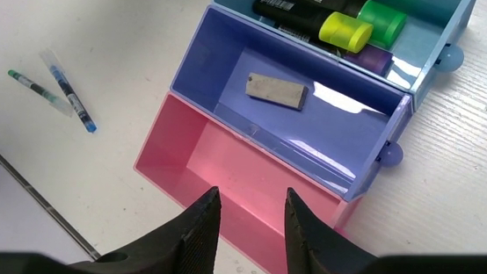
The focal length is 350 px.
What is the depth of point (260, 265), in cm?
24.2
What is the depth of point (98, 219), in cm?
40.6
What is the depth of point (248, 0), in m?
0.29
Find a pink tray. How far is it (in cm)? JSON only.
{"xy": [191, 154], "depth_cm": 34.4}
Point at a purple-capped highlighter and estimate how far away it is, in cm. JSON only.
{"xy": [373, 59], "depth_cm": 26.2}
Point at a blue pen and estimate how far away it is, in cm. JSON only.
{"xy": [48, 57], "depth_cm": 45.3}
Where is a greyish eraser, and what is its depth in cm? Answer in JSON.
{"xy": [277, 90], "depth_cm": 30.0}
